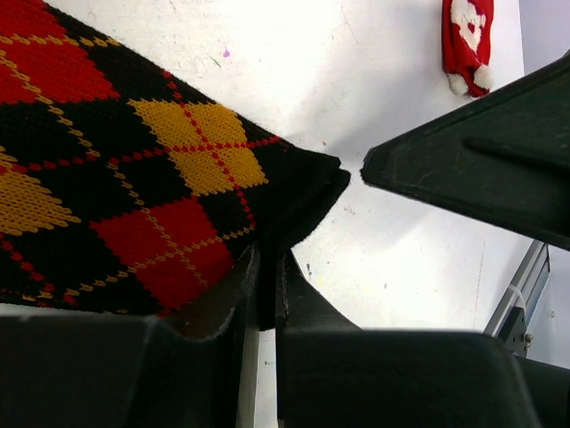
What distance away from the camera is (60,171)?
0.097m

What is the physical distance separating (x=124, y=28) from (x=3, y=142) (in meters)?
0.054

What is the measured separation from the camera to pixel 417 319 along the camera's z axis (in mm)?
269

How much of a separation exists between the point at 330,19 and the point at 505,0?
13.18 inches

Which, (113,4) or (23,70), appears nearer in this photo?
(23,70)

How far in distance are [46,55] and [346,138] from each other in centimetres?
14.5

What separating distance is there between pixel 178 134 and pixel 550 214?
0.122 m

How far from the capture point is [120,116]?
0.107 m

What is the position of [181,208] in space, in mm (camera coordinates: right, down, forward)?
(-34, -2, 123)

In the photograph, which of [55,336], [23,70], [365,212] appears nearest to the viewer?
[55,336]

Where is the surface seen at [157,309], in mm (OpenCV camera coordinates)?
(-40, 30, 118)

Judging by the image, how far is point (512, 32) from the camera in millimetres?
434

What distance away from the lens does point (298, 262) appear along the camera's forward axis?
180 mm

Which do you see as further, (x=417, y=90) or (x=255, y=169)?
(x=417, y=90)

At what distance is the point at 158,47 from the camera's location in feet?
0.416

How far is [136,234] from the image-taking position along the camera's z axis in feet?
0.368

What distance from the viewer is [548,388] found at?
33.8 centimetres

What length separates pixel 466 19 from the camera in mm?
290

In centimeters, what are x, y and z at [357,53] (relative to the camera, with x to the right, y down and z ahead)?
(4.1, -9.1, 21.0)

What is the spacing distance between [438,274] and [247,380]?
9.00 inches

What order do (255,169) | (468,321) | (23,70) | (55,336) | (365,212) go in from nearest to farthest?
1. (55,336)
2. (23,70)
3. (255,169)
4. (365,212)
5. (468,321)

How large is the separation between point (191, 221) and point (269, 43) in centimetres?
8.9

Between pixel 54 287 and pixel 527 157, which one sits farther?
pixel 527 157
